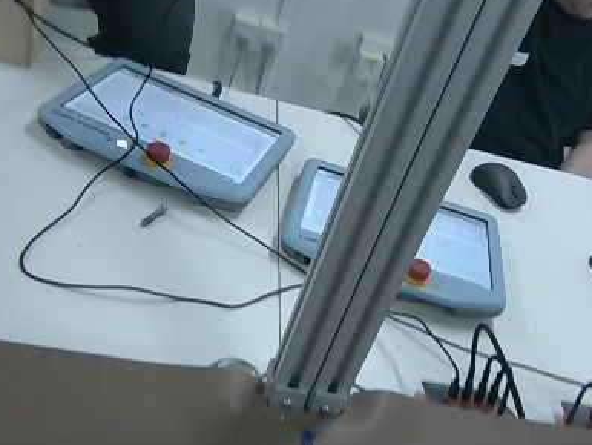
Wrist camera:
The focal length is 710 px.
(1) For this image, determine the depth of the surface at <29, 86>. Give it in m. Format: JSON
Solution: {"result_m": 1.052}
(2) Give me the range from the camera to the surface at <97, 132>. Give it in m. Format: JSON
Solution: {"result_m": 0.922}
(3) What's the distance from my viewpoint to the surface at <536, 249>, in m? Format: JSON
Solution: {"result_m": 1.048}
